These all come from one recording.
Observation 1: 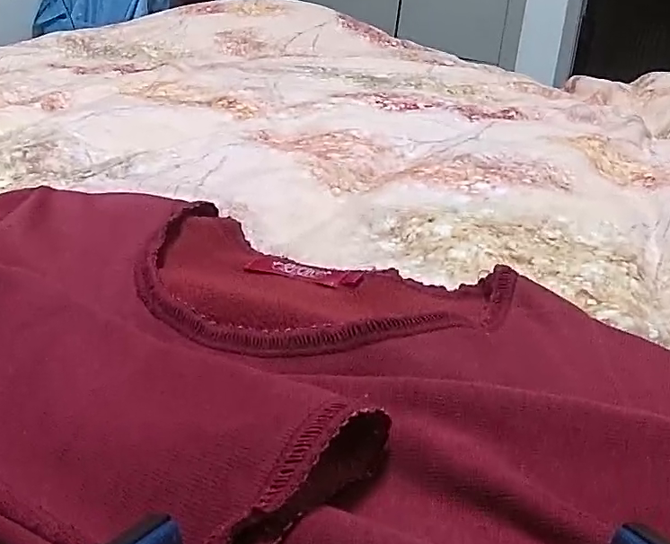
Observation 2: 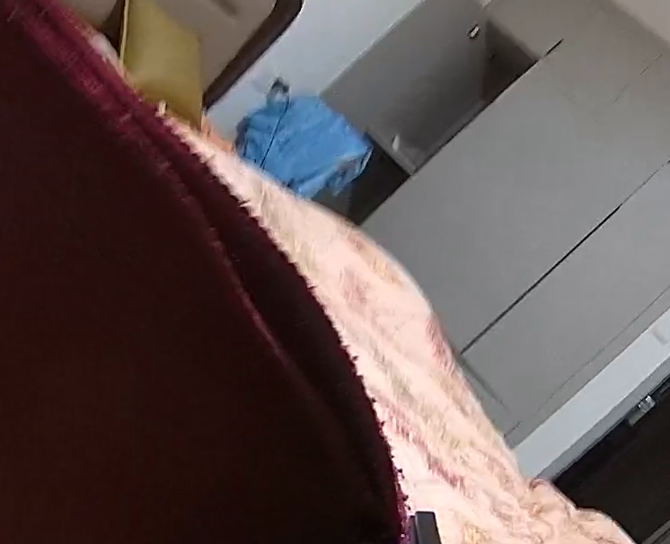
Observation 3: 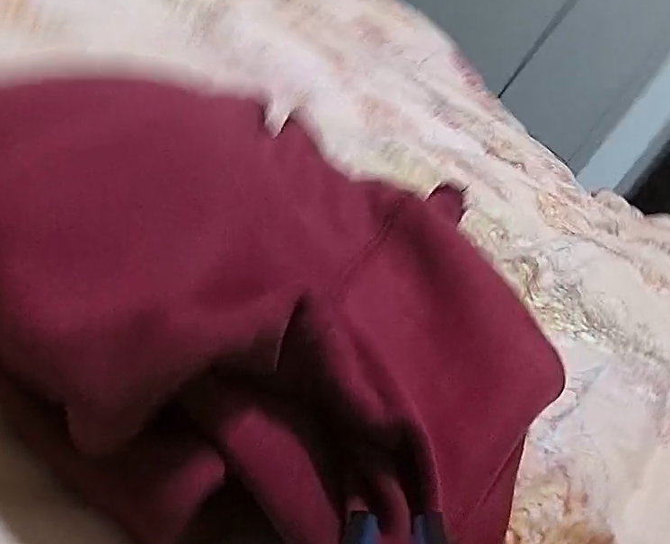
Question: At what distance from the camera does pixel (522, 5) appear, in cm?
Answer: Roughly 276.9 cm

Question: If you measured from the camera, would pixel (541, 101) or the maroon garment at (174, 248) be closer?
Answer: The maroon garment at (174, 248)

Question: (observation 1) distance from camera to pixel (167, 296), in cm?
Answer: Roughly 26.6 cm

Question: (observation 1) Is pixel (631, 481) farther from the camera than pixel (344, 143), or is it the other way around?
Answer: Pixel (344, 143)

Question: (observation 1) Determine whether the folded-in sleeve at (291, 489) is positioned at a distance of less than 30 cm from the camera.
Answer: Yes

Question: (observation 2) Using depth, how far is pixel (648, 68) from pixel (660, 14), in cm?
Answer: Roughly 34.0 cm

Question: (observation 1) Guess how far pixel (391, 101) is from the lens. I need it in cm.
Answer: Roughly 81.3 cm

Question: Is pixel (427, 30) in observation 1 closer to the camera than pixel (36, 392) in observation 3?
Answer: No

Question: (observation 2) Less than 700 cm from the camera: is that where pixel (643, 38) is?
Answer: Yes

